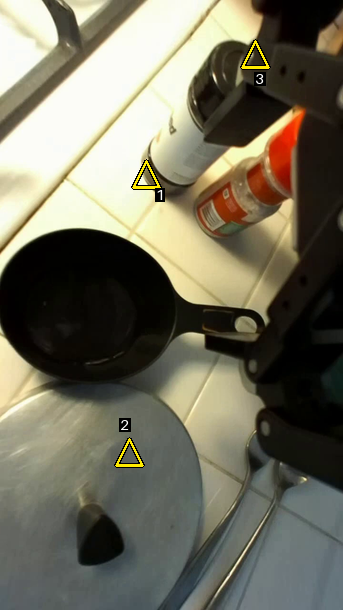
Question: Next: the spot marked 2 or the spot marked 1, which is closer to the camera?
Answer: spot marked 2

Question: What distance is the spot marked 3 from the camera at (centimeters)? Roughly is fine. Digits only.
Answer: 11

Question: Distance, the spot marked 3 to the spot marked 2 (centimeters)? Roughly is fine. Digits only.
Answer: 21

